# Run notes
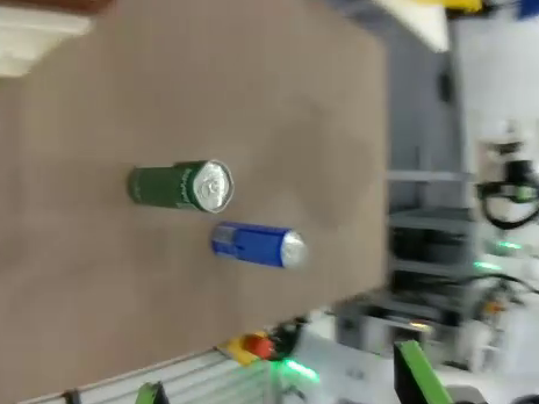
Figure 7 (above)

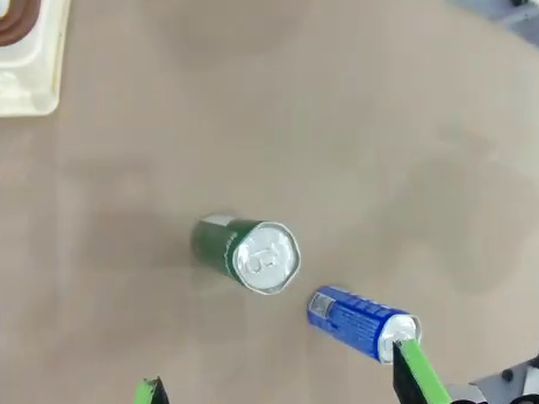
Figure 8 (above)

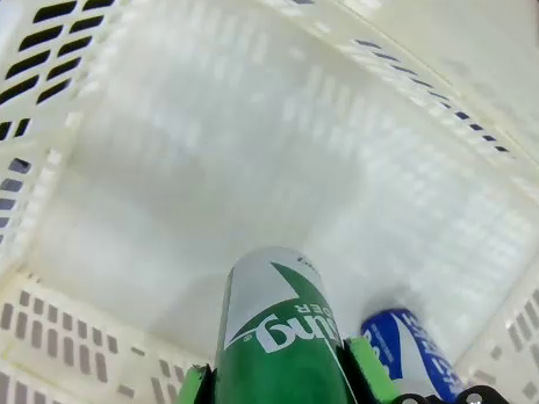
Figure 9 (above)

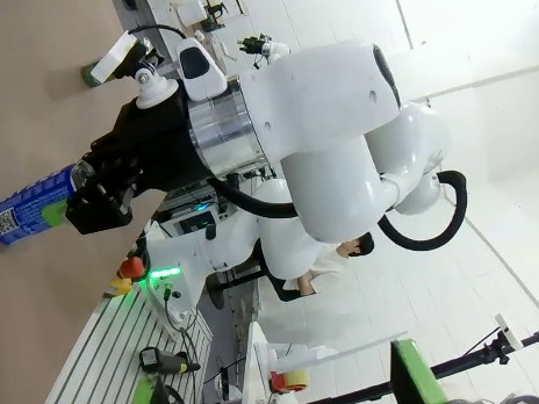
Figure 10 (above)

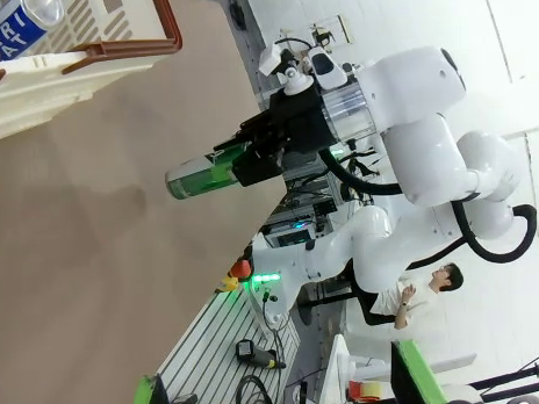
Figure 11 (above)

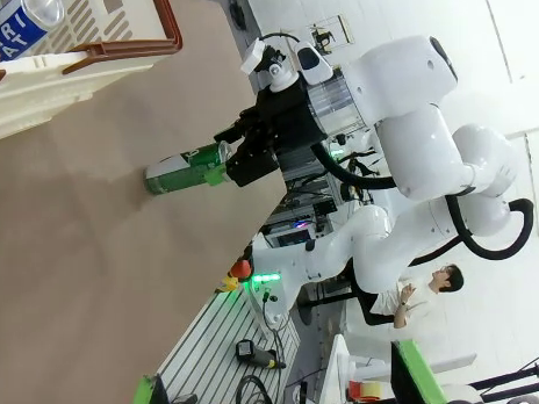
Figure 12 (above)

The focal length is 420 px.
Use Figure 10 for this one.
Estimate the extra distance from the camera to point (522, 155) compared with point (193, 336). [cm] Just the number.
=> 334.1
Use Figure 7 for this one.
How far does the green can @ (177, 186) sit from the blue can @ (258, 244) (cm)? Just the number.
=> 16.5
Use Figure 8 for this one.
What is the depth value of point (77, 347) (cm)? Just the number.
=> 35.2
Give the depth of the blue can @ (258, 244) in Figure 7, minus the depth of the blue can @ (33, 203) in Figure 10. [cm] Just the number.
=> 16.2
